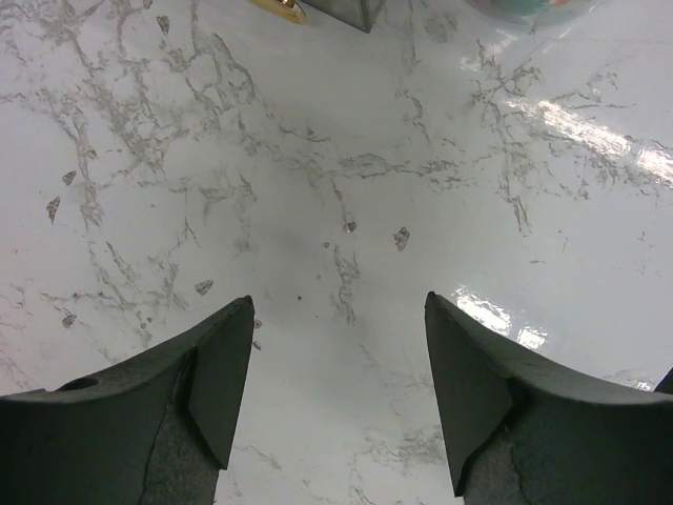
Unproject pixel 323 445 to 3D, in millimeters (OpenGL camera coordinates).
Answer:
(-10, -104, -223)

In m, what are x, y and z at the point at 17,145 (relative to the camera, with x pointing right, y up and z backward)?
(-0.170, 0.057, -0.214)

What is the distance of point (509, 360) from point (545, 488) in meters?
0.026

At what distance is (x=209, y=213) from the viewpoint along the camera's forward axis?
0.206 meters

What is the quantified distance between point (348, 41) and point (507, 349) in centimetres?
15.0

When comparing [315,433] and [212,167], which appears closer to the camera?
[212,167]

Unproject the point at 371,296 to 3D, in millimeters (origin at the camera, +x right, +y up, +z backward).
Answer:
(14, -21, -203)

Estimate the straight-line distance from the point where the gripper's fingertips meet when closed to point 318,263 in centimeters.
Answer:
5.7

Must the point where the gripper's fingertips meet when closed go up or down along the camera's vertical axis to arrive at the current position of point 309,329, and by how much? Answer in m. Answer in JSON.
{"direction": "down", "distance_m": 0.020}

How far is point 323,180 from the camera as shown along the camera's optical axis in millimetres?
195

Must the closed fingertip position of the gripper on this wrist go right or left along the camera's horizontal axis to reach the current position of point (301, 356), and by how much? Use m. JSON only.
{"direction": "left", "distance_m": 0.020}

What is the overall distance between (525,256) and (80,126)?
8.95 inches

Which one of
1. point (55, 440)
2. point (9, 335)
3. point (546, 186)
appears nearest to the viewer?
point (55, 440)

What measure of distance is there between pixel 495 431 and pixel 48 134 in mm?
243

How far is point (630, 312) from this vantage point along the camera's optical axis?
7.40 inches

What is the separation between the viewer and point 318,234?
0.658 feet

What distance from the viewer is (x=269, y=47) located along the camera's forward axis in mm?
187

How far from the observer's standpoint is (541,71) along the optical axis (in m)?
0.174

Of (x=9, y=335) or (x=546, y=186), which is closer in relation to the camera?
(x=546, y=186)

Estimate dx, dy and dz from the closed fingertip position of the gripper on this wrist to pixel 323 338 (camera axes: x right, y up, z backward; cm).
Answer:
(-0.8, -2.4, -6.2)

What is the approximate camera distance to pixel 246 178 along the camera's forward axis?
7.88 inches

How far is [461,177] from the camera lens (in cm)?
18.6

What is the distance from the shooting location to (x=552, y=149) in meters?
0.179

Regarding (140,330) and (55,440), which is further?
(140,330)

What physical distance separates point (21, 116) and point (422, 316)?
0.228m

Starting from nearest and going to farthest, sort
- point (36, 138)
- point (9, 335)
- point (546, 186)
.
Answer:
1. point (546, 186)
2. point (36, 138)
3. point (9, 335)

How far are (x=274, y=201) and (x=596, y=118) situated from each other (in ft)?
0.483
